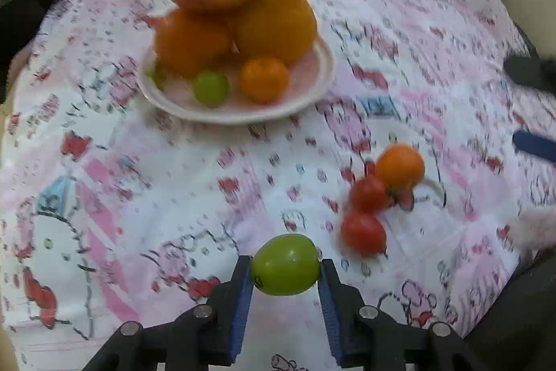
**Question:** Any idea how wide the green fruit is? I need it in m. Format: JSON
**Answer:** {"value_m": 0.033}

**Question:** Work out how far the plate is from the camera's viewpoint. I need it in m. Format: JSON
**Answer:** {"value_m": 0.217}

